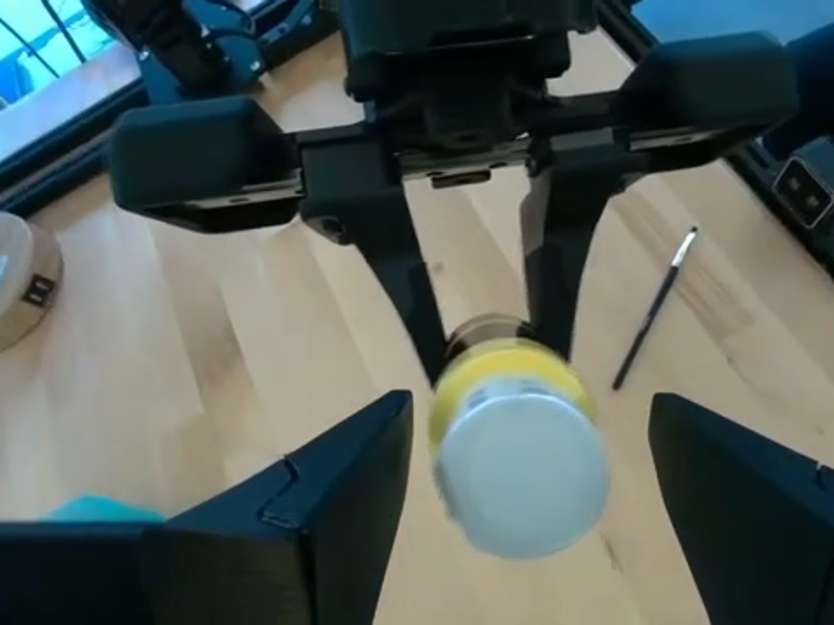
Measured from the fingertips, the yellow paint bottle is 2 centimetres away.
